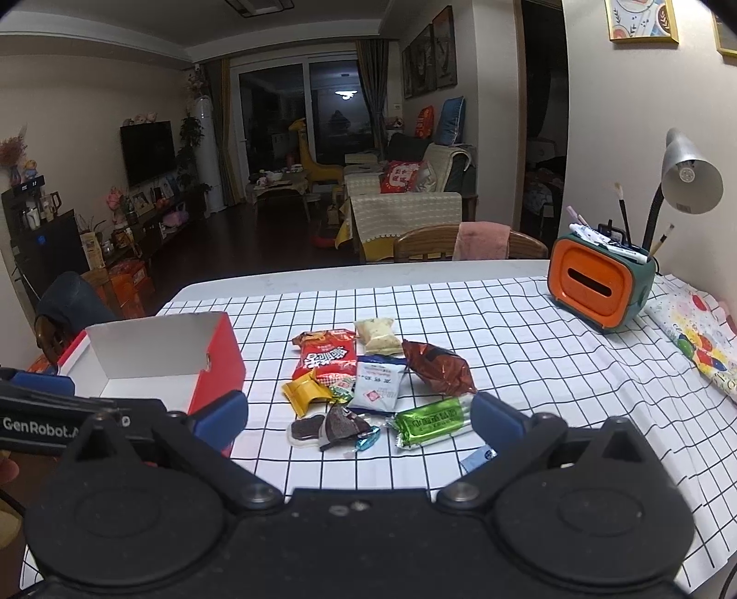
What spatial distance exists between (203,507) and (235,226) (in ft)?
13.365

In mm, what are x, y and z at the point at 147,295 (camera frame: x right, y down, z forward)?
(-1668, -152, 2303)

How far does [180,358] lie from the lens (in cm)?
48.4

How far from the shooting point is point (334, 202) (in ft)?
13.543

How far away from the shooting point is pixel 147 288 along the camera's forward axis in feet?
7.655

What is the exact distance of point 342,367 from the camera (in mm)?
479

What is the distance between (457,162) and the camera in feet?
6.734

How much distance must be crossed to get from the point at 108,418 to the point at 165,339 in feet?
1.497

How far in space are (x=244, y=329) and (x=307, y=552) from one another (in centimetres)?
60.5

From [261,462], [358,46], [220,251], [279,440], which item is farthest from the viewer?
[358,46]

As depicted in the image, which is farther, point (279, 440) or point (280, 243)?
point (280, 243)

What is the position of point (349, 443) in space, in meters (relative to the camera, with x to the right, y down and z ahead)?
(-0.014, 0.153, 0.391)

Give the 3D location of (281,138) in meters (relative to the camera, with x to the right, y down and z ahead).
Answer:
(-1.177, -2.575, 4.470)

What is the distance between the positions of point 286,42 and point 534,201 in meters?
3.652

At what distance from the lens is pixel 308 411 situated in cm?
43.6

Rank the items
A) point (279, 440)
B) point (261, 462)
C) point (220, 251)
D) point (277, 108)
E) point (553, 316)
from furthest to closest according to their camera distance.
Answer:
point (277, 108) → point (220, 251) → point (553, 316) → point (279, 440) → point (261, 462)

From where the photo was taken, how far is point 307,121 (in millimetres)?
4365

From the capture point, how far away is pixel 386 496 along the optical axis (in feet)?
0.187

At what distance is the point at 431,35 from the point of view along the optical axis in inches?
90.12

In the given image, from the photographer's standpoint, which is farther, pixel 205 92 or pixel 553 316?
pixel 205 92

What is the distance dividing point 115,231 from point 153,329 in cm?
301.4

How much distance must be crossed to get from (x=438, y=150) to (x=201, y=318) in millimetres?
2327

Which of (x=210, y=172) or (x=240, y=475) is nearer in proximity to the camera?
(x=240, y=475)
